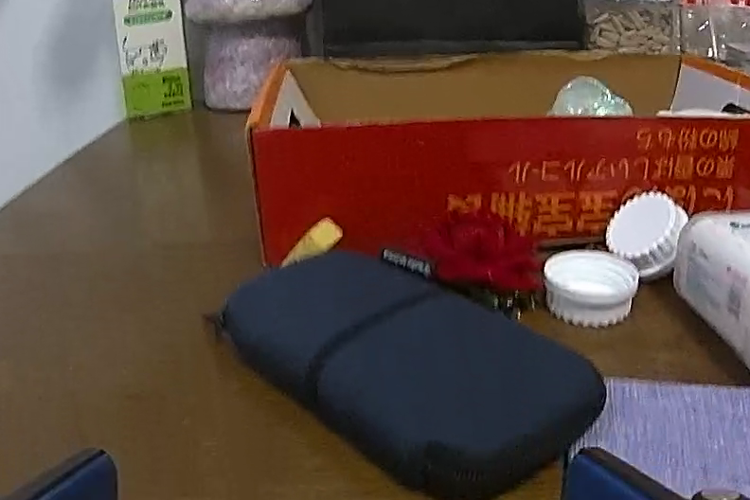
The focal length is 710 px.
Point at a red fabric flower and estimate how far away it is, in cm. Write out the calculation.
Pixel: (472, 250)
Edge pixels: (422, 240), (538, 258)
Apparent span = √((538 − 422)² + (258 − 240)²) = 117 px
Actual span ≈ 4.9 cm
Depth = focal length × actual span ÷ apparent span = 710 × 4.9 ÷ 117 = 29.7 cm
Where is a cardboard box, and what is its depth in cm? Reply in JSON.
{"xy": [383, 148], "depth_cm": 31.3}
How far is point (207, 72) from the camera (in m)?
0.728
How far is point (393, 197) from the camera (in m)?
0.324
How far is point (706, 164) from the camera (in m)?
0.318
